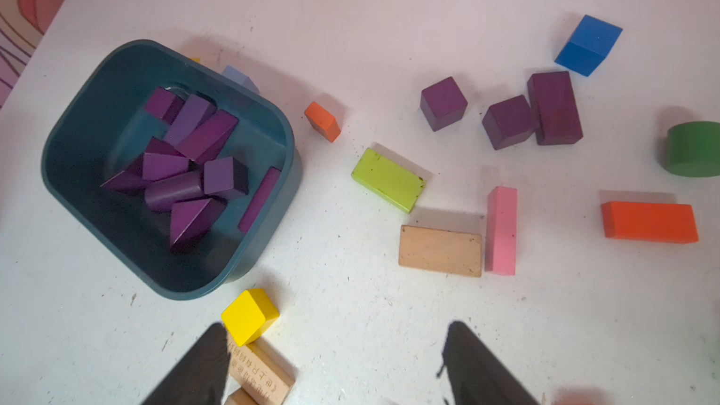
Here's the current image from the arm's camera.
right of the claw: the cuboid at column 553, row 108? Yes
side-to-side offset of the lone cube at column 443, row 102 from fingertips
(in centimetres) Right by 9.4 cm
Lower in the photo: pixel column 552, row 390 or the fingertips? Pixel column 552, row 390
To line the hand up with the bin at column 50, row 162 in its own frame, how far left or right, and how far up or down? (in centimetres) Left by 28.1 cm, down by 5.2 cm
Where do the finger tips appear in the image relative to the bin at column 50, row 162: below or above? Below
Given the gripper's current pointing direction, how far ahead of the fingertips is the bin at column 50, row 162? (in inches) Approx. 8.3 in
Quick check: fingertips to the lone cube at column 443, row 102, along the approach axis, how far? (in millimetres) Approx. 211 mm
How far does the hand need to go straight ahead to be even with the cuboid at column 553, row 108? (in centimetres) Approx. 20.2 cm
